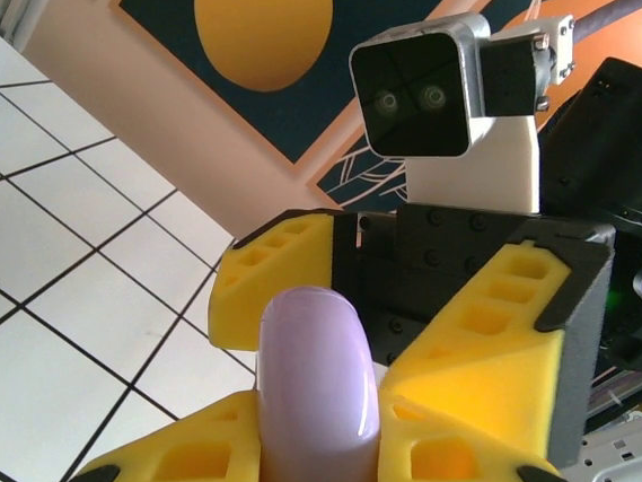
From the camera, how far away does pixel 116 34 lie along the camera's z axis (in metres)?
0.594

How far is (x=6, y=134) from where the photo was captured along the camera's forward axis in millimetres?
430

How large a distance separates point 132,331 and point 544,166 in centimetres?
33.4

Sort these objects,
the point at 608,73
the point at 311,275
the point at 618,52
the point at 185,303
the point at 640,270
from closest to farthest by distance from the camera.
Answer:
the point at 311,275
the point at 608,73
the point at 640,270
the point at 185,303
the point at 618,52

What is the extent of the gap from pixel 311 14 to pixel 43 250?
414 millimetres

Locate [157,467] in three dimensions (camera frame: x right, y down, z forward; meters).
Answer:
(-0.024, 0.033, 0.063)

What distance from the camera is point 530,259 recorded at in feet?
0.390

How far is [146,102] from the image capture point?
62.3cm

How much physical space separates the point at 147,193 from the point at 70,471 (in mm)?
335

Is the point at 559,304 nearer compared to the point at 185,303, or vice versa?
the point at 559,304

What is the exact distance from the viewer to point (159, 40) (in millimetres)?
592

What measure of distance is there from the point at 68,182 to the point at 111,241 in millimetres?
79

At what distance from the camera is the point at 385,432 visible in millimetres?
72

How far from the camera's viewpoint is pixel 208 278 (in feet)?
1.654

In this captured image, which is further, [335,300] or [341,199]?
[341,199]

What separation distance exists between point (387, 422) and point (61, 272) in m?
0.371

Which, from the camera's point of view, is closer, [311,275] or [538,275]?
[538,275]

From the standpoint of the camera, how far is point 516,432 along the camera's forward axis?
0.094m

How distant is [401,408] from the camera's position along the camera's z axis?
0.080 metres

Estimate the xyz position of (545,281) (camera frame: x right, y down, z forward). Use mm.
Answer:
(54, 10, 108)

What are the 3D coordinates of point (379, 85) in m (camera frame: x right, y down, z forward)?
(0.020, -0.053, 0.155)

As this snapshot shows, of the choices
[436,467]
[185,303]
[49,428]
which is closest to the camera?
[436,467]

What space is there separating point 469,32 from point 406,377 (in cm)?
10.5
